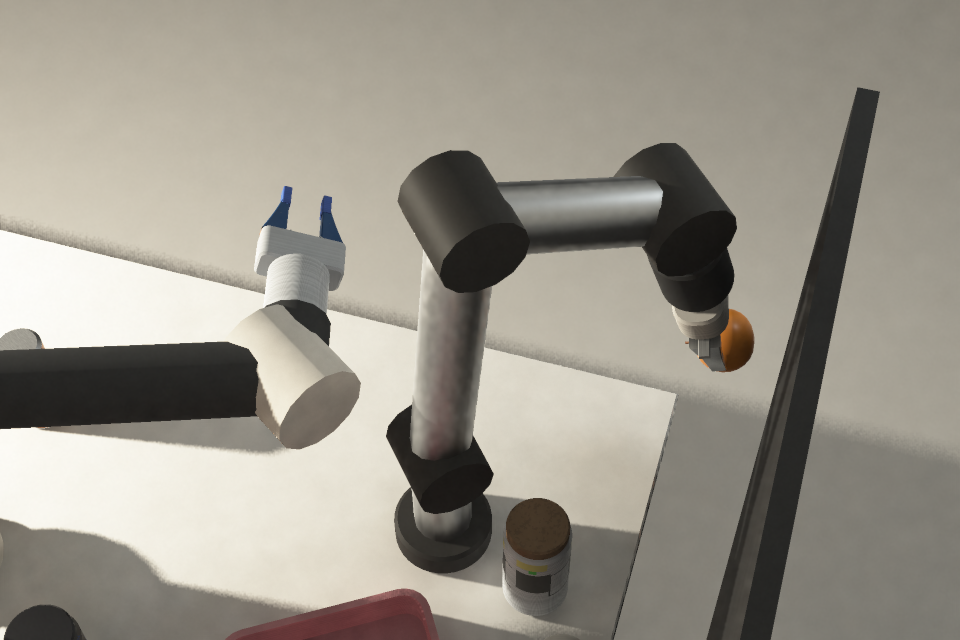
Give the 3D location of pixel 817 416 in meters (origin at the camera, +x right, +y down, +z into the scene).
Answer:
(0.640, 0.183, 2.772)

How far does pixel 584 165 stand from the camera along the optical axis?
3.16 meters

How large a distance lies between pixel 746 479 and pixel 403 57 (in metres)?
1.31

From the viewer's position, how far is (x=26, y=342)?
5.327 ft

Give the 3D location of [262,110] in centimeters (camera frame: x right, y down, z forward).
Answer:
(-48.7, -46.9, 327.1)

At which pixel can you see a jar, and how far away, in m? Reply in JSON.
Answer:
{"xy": [536, 556], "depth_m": 1.458}

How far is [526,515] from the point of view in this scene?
1.48m

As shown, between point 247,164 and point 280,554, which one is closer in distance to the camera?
point 280,554

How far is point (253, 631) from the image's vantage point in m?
1.51

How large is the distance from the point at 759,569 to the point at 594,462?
2.174 feet

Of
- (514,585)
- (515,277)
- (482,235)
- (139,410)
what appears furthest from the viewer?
(515,277)

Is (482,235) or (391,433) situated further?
(391,433)

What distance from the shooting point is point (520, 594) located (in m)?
1.53

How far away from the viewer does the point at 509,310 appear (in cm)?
292.9

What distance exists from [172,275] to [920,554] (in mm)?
1467

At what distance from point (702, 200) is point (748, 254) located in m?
1.78

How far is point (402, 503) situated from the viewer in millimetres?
1611

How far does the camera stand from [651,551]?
2.60 meters
